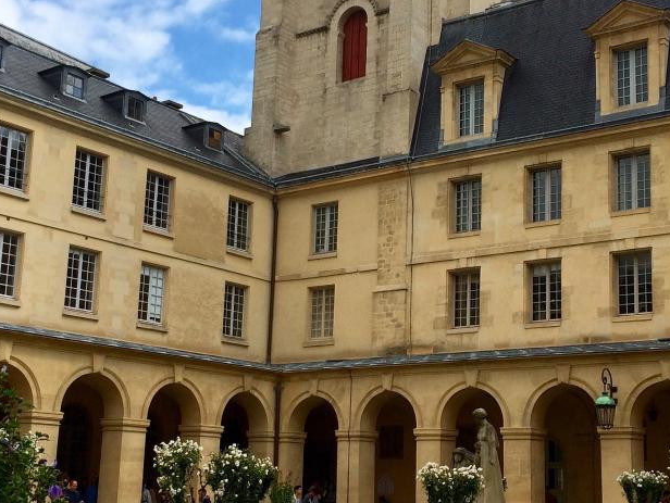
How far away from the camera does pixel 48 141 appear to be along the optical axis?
94.1ft

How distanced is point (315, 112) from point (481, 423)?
16.8 metres

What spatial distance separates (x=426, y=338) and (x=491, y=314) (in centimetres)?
214

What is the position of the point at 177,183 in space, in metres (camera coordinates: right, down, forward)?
(-4.67, -2.03, 31.84)

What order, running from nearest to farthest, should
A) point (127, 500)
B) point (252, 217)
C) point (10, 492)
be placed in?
1. point (10, 492)
2. point (127, 500)
3. point (252, 217)

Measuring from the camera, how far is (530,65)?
103ft

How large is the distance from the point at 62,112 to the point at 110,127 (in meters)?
1.55

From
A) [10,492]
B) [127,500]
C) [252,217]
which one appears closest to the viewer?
[10,492]

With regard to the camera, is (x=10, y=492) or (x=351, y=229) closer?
(x=10, y=492)

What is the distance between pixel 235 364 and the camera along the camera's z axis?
1240 inches

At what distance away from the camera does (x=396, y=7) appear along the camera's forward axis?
34209 millimetres

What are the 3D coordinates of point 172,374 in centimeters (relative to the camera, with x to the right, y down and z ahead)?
(-461, 350, 3014)

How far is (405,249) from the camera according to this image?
103ft

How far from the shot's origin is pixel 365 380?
3103cm

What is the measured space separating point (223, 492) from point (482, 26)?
19599mm

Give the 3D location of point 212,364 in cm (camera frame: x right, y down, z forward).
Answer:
(-358, 332, 3108)

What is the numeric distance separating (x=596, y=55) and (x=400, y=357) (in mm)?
10159

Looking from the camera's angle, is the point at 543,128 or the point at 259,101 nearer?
the point at 543,128

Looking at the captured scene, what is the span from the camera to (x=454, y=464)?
70.3 ft

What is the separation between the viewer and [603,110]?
2882 cm

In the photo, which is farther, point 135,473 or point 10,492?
point 135,473

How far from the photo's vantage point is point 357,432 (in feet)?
102

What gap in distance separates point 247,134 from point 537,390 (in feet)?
48.4
